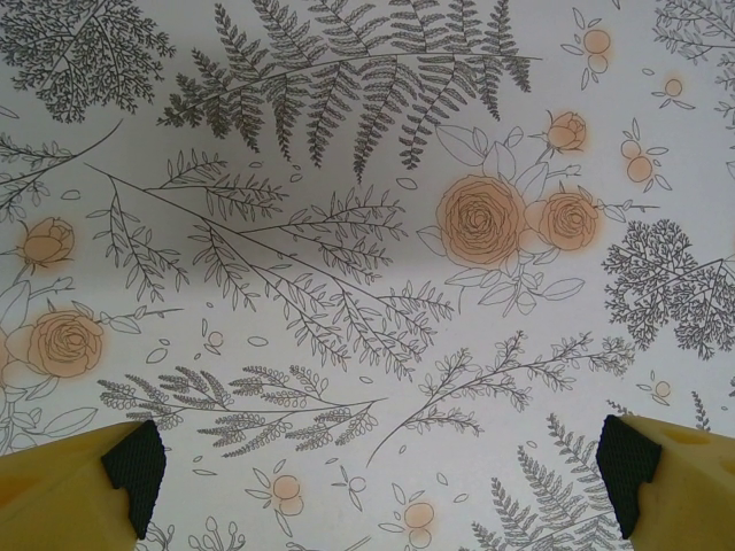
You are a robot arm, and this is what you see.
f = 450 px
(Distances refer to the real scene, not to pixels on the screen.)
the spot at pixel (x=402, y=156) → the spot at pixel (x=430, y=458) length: 0.129 metres.
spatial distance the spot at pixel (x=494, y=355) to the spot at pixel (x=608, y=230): 0.078 metres.
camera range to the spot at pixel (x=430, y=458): 0.191 metres.
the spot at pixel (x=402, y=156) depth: 0.190 metres.
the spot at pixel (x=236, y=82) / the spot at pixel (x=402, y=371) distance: 0.138 metres.
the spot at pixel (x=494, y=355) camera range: 0.195 metres.
